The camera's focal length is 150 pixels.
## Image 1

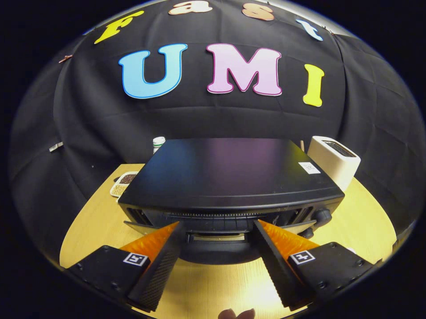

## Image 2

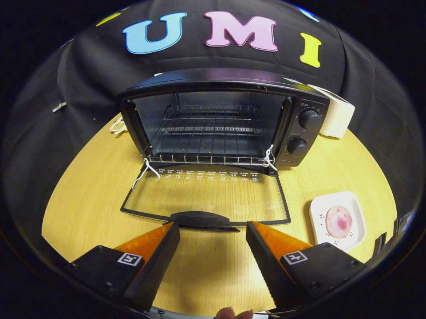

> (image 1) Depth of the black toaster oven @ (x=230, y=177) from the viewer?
19.9 cm, roughly.
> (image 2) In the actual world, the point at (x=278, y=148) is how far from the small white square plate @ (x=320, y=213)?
approx 16.7 cm
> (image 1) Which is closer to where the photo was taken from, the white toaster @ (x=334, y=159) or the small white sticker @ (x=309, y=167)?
That would be the small white sticker.
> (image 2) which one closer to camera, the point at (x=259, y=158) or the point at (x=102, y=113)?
The point at (x=259, y=158) sits closer.
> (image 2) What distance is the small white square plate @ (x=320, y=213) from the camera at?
About 20.3 cm from the camera.
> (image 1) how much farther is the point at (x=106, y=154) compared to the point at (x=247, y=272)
Approximately 51.4 cm.
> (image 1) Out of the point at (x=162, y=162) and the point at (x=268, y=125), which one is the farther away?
The point at (x=268, y=125) is the more distant one.
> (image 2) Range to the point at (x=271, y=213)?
About 22.0 cm.
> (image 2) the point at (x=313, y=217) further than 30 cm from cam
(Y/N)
N
